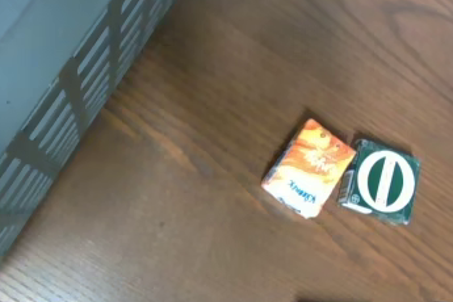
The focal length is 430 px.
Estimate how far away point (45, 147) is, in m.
0.237
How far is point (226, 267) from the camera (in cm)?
38.0
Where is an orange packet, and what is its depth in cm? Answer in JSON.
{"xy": [309, 168], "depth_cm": 37.1}
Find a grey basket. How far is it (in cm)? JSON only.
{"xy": [36, 67], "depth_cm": 17.5}
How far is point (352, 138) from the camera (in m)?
0.415
